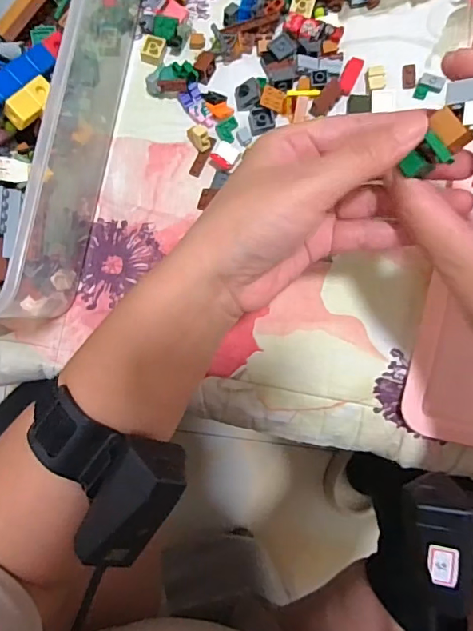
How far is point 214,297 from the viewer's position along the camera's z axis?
23.6 cm

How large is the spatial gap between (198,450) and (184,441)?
0.030 m

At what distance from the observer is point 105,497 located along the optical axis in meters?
0.234

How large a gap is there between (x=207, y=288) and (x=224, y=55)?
22.2 cm

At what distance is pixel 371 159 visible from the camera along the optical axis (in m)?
0.216

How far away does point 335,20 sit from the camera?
35.2 centimetres

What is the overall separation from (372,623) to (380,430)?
15.1cm

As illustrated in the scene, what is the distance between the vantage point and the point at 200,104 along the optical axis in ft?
1.142

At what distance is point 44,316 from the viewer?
0.339 meters

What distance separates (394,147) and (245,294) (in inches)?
3.71

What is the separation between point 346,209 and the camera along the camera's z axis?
268 mm

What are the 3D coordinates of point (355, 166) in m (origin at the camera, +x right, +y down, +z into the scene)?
(0.049, -0.066, 0.215)

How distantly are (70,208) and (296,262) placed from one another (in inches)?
6.79

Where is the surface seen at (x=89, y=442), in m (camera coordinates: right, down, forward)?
(-0.081, 0.067, 0.245)

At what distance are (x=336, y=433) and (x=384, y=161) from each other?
0.212 m

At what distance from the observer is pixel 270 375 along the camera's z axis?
34.6cm

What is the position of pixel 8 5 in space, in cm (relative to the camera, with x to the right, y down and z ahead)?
(-18.2, -24.5, 34.6)

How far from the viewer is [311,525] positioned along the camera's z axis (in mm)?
803
